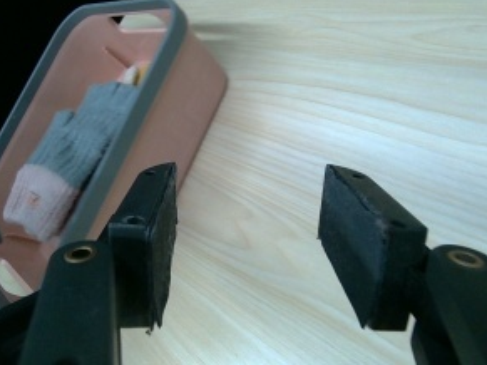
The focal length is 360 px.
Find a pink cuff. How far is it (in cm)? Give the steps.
Location: (41, 198)
Edges: (25, 228), (53, 173)
Apparent size = √((53 - 25)² + (228 - 173)²) = 62 px
True size ≈ 5.3 cm
Distance from the camera = focal length · true size / apparent size = 360 · 5.3 / 62 = 30.8 cm
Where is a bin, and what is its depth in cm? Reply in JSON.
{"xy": [189, 97], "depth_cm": 30.2}
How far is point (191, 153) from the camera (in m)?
0.32
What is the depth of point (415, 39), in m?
0.25
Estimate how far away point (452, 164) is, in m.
0.21
